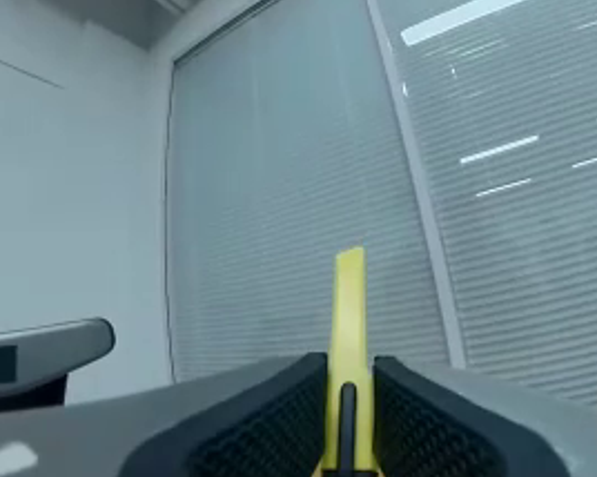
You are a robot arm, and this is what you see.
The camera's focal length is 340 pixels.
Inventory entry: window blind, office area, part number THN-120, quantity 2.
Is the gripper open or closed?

Closed on an object

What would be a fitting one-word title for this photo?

Grasp

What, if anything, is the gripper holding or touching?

It is holding a slim yellow object with a dark strip, which looks like a utility knife.

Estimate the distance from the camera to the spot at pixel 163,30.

1.649 m

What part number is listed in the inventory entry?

THN-120

